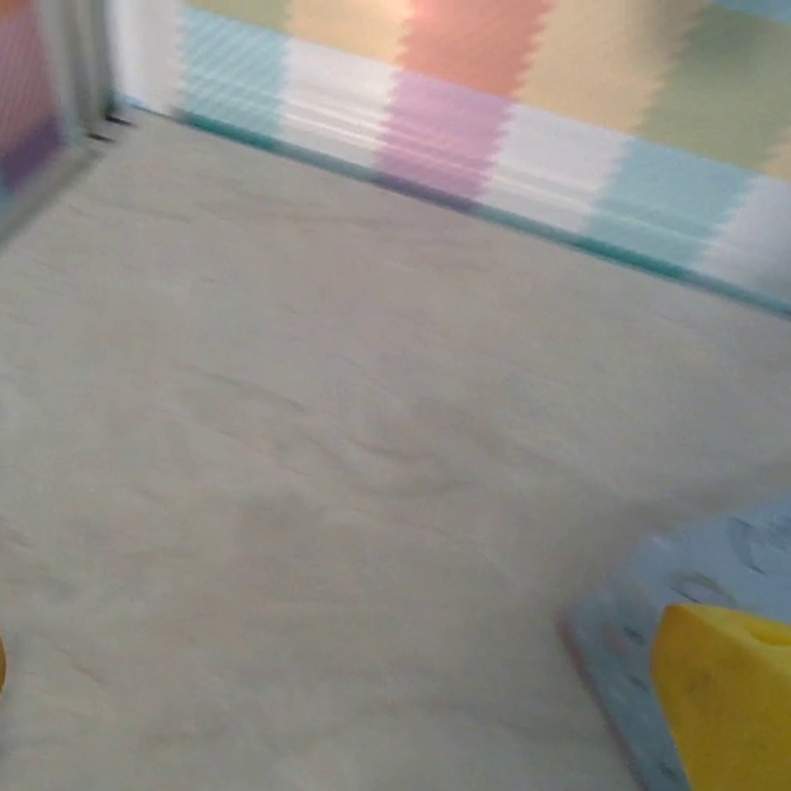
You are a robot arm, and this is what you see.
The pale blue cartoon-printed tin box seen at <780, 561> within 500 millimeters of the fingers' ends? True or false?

True.

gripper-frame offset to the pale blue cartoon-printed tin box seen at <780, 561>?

Right by 183 millimeters, down by 99 millimeters, forward by 133 millimeters.

